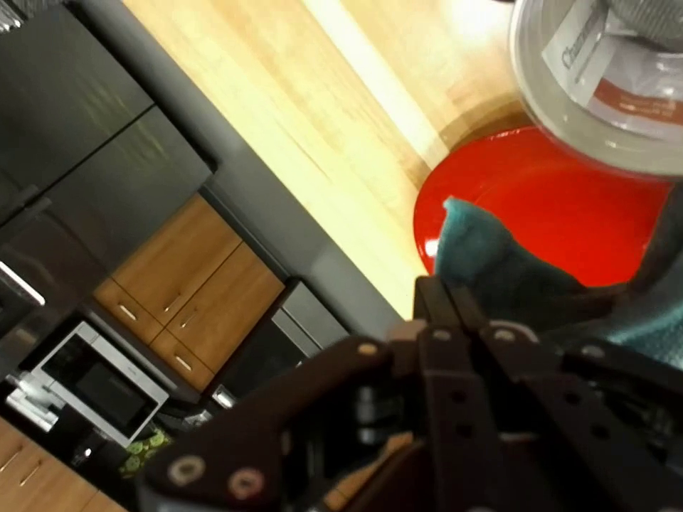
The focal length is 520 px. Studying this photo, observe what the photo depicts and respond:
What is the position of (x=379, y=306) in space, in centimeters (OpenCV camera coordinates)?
(19.7, 25.8, 268.3)

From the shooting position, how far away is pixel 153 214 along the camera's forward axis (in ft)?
7.034

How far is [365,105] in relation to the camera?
0.405m

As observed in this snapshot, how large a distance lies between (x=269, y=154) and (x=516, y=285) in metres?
0.379

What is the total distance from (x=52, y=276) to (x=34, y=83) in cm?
70.4

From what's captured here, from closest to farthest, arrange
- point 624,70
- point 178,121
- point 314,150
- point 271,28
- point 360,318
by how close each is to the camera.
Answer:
point 624,70, point 271,28, point 314,150, point 178,121, point 360,318

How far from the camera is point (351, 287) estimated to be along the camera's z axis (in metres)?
2.687

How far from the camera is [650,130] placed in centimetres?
19.5

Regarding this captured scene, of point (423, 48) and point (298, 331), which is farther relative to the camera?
point (298, 331)

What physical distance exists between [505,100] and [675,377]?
26.5 centimetres

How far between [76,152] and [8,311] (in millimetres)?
620

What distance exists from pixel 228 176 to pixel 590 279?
2.268 meters

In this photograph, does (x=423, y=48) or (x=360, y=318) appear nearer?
(x=423, y=48)

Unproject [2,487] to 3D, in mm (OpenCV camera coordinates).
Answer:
(-1218, 834, 1899)

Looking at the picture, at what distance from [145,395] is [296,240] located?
3.236ft

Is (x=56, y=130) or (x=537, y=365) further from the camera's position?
(x=56, y=130)

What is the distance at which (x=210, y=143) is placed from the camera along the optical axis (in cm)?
238.1

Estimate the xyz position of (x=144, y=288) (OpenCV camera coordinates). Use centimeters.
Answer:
(-83.8, 13.8, 224.2)

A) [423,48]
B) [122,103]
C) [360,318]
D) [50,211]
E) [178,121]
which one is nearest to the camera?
[423,48]

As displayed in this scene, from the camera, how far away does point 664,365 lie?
113 millimetres

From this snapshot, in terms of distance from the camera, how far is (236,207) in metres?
2.684

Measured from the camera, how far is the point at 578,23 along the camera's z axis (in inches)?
8.15

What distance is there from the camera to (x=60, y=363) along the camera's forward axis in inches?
81.25
